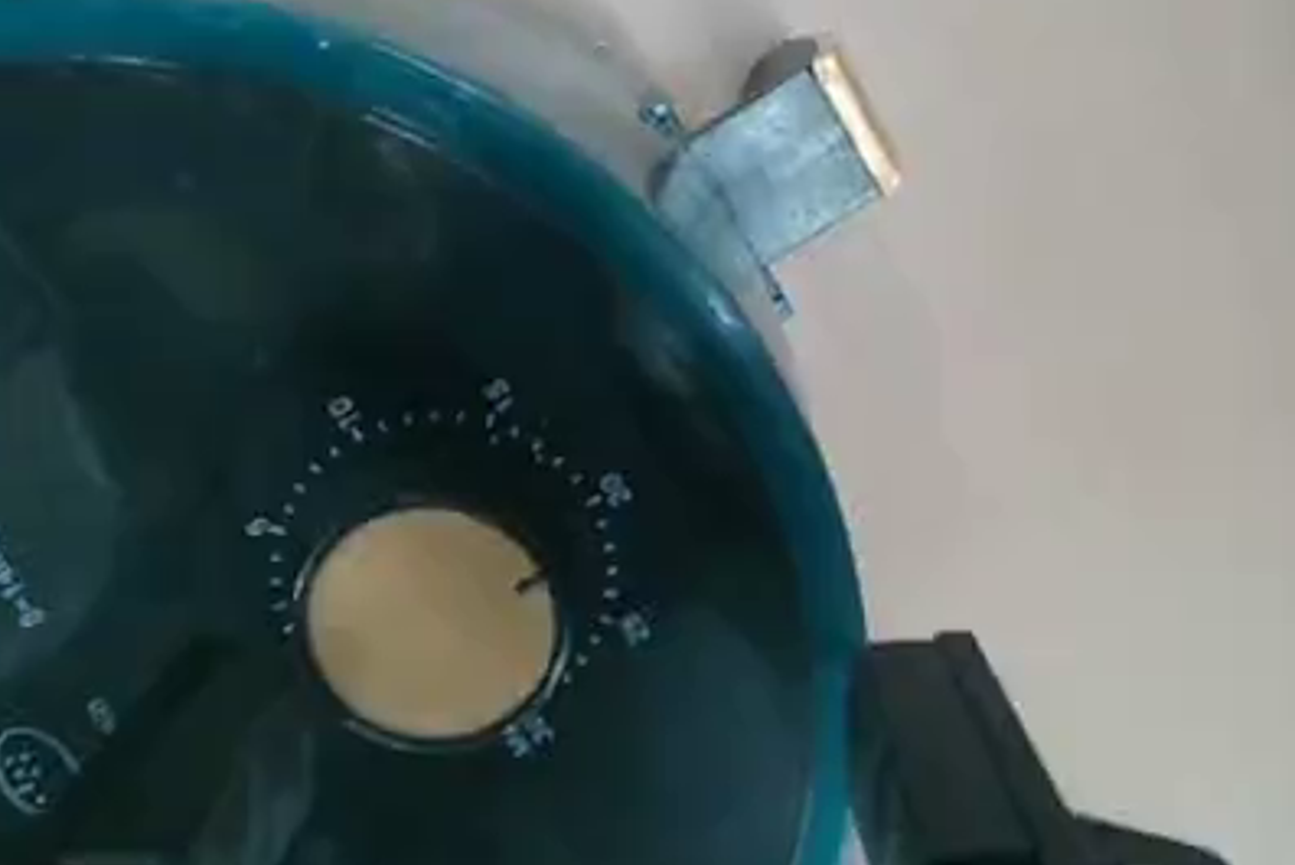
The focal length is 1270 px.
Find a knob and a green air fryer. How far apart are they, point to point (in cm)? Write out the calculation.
Knob: at (425, 625), depth ≈ 15.4 cm
Green air fryer: at (239, 517), depth ≈ 17.0 cm
Offset in the image plane ≈ 3.0 cm
Depth offset = 17.0 − 15.4 = 1.6 cm
Total distance = √(offset in the image plane² + depth offset²) = √(3.0² + 1.6²) = 3.4 cm
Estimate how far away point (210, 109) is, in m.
0.161
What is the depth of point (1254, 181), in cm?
44.2
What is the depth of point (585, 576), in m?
0.174
